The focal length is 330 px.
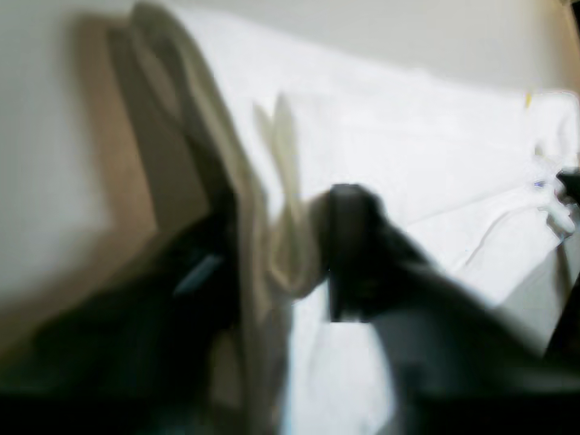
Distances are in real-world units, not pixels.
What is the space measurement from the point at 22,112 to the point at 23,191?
2.0 cm

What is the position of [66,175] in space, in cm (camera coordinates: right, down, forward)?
(-6.0, -1.1, 8.9)

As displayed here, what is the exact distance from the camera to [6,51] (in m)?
0.083

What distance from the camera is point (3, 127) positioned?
81 mm

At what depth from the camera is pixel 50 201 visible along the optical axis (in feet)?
0.283

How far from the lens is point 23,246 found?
0.082 m

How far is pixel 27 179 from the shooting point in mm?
84

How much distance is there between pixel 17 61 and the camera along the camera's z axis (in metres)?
0.084

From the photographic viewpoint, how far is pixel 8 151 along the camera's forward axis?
0.081 m

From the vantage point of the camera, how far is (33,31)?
3.40 inches

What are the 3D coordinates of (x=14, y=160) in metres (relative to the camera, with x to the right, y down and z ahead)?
(-0.068, -0.014, 0.082)

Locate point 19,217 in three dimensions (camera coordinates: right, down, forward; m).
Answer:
(-0.067, 0.000, 0.082)

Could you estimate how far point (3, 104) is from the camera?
81mm

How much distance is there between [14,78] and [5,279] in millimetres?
50

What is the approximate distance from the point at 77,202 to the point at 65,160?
0.012 meters
